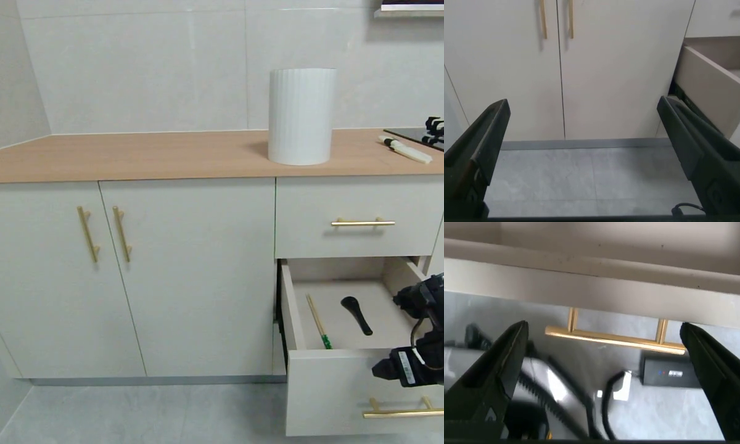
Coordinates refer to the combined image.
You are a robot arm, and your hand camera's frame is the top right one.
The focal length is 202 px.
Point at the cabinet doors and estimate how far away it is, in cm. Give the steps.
Pixel: (558, 62)
Opposite edges: (448, 72), (560, 65)
Size in pixels = √((560 - 448)² + (72 - 65)²) = 112 px
Actual size ≈ 40.0 cm
Depth = focal length × actual size / size in pixels = 202 × 40.0 / 112 = 72.1 cm
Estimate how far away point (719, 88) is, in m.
0.532
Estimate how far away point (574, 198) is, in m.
0.826
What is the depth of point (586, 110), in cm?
82.5
